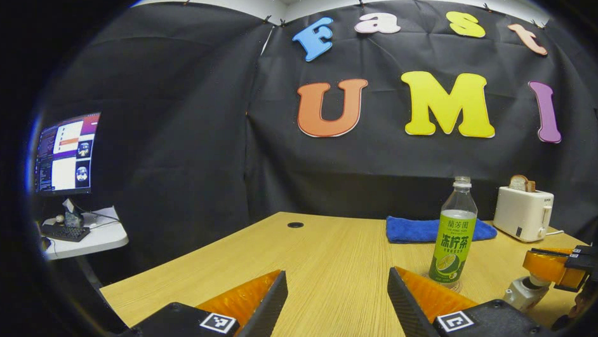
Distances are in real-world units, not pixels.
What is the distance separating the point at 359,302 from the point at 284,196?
0.637 meters

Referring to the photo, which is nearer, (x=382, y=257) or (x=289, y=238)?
(x=382, y=257)

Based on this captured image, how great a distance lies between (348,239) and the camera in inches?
19.00

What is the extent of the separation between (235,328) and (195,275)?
1.014 feet

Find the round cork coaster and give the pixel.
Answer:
[445, 285]

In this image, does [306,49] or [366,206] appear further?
[306,49]

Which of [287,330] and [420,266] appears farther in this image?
[420,266]

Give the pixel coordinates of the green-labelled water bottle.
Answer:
(457, 233)

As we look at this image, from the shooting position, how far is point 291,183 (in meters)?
0.809

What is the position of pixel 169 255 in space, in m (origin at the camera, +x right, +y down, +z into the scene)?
(-0.505, 0.333, 0.577)

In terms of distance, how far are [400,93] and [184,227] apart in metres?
0.976

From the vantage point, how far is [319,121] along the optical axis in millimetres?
774

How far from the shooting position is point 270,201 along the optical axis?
0.849 m

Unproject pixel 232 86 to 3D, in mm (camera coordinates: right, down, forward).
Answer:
(-326, -433, 847)

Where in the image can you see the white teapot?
[522,292]

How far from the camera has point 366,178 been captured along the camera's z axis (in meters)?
0.665

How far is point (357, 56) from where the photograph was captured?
0.745 meters

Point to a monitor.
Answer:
(66, 154)

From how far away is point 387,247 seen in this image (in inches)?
16.06

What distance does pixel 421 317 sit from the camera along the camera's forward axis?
0.188 ft

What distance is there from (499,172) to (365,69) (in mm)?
678
